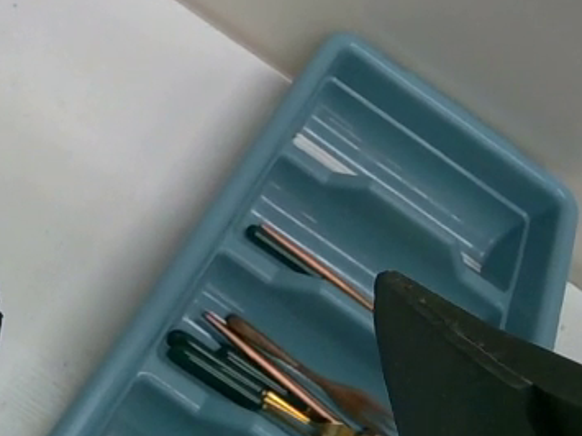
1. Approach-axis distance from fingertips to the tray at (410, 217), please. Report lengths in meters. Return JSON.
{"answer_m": 0.262}
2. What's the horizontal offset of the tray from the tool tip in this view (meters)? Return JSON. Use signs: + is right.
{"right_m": 0.178}
